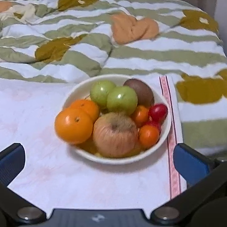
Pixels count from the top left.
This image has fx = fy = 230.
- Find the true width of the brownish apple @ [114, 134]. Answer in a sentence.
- To grasp the brownish apple @ [114, 134], the gripper must open about 7.2 cm.
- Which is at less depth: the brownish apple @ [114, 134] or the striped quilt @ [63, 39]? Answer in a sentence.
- Comparing how far the brownish apple @ [114, 134] and the striped quilt @ [63, 39] are from the camera, the nearer is the brownish apple.
